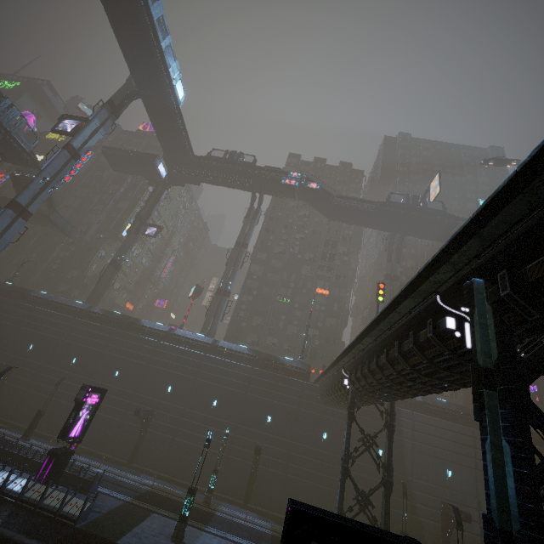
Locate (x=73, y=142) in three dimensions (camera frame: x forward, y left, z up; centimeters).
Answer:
(3136, 2288, 1494)

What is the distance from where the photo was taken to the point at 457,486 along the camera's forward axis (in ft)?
86.2

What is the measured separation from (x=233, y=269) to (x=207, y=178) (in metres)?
17.7

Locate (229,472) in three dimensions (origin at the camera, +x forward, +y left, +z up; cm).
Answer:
(2702, 418, -1988)

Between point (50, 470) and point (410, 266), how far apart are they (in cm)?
5390

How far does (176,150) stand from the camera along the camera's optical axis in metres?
45.2

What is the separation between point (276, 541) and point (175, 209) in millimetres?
74464

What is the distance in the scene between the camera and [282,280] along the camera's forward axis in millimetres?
48031

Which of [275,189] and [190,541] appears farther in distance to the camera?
[275,189]

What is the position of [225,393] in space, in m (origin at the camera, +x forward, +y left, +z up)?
(30.25, 5.15, -13.57)

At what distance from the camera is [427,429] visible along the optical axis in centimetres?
2841

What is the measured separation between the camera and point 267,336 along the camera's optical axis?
43.3 metres

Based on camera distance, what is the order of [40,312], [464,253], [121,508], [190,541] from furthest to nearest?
[40,312] > [121,508] > [190,541] > [464,253]

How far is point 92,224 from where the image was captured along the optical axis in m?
54.5

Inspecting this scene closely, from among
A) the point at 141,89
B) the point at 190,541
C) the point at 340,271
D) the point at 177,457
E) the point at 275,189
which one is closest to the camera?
the point at 190,541

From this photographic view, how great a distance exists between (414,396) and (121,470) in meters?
25.8

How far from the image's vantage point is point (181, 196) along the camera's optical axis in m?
78.6

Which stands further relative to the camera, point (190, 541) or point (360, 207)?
point (360, 207)

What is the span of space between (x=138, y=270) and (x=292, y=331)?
44.1 metres

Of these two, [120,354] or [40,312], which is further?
[40,312]

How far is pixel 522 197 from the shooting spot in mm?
5266

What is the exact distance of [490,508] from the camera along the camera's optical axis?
540 cm

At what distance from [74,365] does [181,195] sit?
57.7 meters
